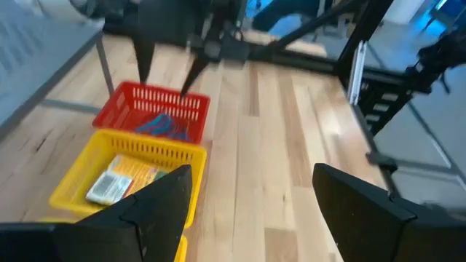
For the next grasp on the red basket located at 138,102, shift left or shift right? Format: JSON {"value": "left"}
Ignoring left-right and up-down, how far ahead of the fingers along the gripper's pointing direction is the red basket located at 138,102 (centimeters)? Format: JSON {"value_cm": 31.0}
